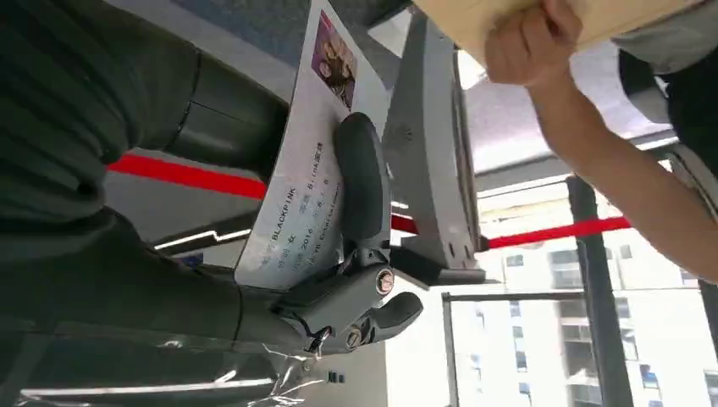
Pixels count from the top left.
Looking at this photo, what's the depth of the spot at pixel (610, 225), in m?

It's about 1.256 m away.

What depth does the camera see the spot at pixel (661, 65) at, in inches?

Roughly 27.5 in from the viewpoint.

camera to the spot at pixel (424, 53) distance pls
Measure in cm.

Depth: 134.7 cm.

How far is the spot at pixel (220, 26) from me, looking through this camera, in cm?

Its depth is about 150.9 cm.

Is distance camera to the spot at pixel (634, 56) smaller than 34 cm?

no

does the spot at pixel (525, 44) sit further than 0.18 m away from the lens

yes

